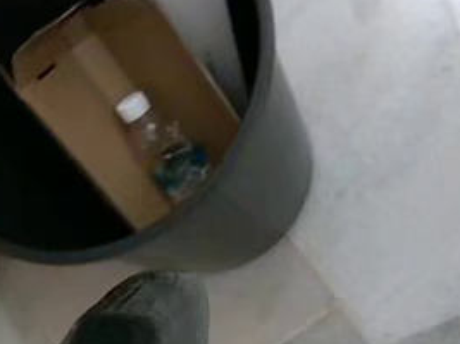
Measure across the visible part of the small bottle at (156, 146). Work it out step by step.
True size ≈ 5.3 cm
Opposite edges: (141, 162), (178, 125)
Apparent size = √((178 − 141)² + (162 − 125)²) = 52 px
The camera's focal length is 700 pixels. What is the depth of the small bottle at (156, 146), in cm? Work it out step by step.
Depth = focal length × true size ÷ apparent size = 700 × 5.3 ÷ 52 = 71.3 cm
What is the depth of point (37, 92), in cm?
59.7
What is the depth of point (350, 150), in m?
0.749
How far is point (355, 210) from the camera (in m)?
0.733
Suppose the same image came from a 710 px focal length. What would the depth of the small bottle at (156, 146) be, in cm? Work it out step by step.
Depth = focal length × true size ÷ apparent size = 710 × 5.3 ÷ 52 = 72.4 cm
